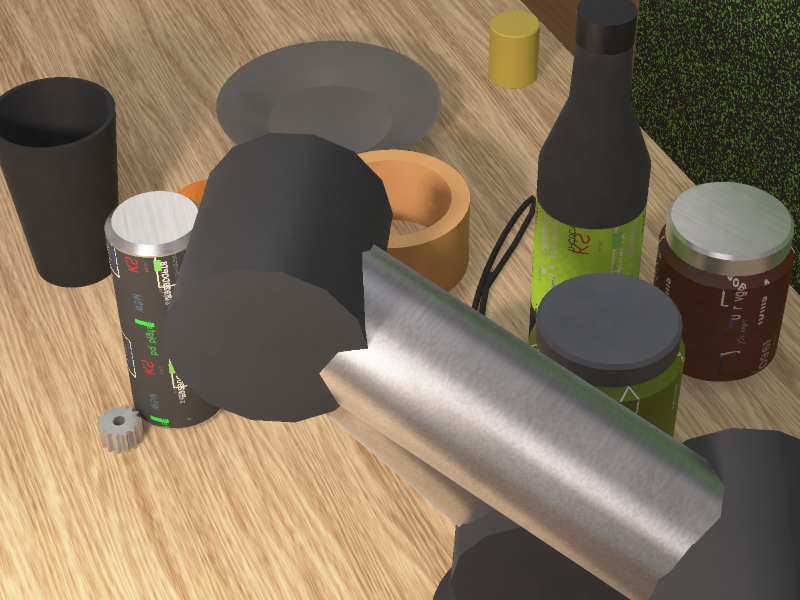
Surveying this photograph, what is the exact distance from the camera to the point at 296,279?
0.588m

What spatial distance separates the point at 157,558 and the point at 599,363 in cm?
25.7

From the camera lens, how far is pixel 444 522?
85.9cm

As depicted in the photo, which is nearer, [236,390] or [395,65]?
[236,390]

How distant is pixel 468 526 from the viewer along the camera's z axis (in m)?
0.689

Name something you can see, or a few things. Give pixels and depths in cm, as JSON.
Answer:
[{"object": "plate", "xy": [331, 96], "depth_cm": 115.2}]

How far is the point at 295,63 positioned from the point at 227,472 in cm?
38.5

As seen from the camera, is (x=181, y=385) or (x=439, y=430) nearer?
(x=439, y=430)

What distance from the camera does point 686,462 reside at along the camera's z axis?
0.599 meters

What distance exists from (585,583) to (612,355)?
12.3 centimetres

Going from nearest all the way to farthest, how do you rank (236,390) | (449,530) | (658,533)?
(658,533) < (236,390) < (449,530)

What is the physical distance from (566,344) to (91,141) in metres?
0.325

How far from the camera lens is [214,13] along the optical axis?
4.087ft

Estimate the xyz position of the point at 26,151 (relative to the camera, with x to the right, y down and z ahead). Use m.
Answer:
(-0.213, -0.085, 0.924)

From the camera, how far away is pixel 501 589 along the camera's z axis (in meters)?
0.693

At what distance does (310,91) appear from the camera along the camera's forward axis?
1.157 metres

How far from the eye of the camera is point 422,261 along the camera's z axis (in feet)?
3.173

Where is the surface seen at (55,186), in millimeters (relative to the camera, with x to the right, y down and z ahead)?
(-200, -66, 943)
